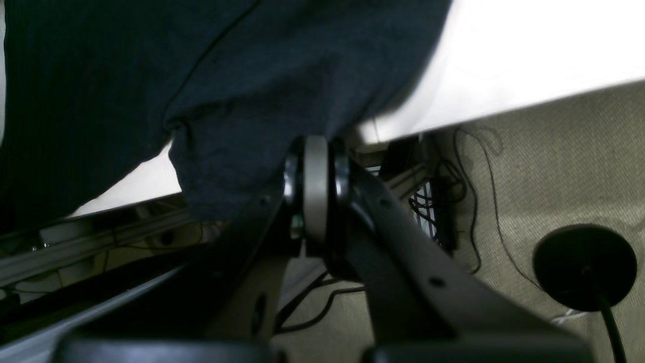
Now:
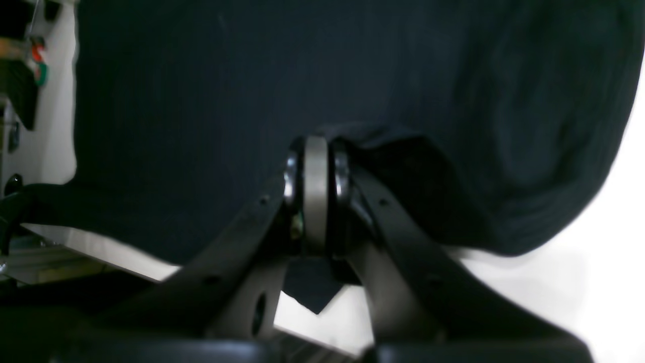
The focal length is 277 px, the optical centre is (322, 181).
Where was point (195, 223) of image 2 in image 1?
[110, 120]
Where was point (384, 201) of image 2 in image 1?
on the gripper
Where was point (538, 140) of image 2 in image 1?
out of view
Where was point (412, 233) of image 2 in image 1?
on the gripper
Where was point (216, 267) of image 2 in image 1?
on the gripper
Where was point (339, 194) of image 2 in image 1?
on the gripper
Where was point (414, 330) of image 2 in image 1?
on the gripper
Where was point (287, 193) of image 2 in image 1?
on the gripper
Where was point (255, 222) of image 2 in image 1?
on the gripper
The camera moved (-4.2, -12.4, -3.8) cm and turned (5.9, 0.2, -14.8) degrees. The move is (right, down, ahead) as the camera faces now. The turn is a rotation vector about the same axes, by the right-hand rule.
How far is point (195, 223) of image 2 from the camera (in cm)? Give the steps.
Same point in image 1: (110, 120)
Lens distortion: small
Without the rotation = (110, 120) rotated by (-5.9, -0.2, 14.8) degrees = (133, 98)
Shift in y = 98 - 223 = -125 px
Pixels from centre = 98 - 181 = -83 px
Depth = (focal length · move down - pixels from centre · move ahead) / shift = (277 · (-12.4) - (-83) · (-3.8)) / (-125) = (-3434.8 - 315.4) / (-125) = -3750.2 / (-125) = 30.0 cm
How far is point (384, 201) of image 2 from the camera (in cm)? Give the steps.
Same point in image 1: it moves with the camera, so can't triangulate
Depth ≈ 8.3 cm
